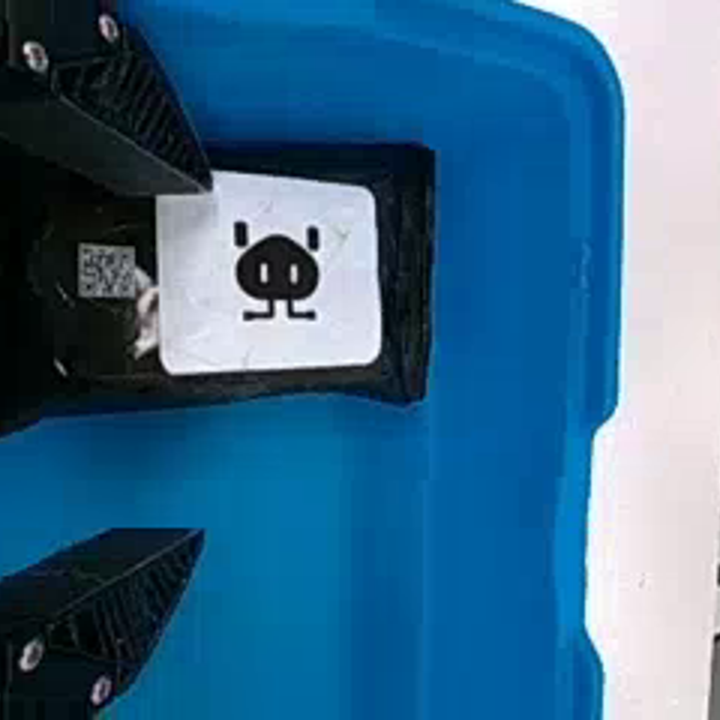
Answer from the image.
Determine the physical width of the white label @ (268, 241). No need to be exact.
approximately 7 centimetres
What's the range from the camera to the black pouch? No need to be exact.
approximately 18 centimetres
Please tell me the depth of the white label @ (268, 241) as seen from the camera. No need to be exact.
approximately 19 centimetres
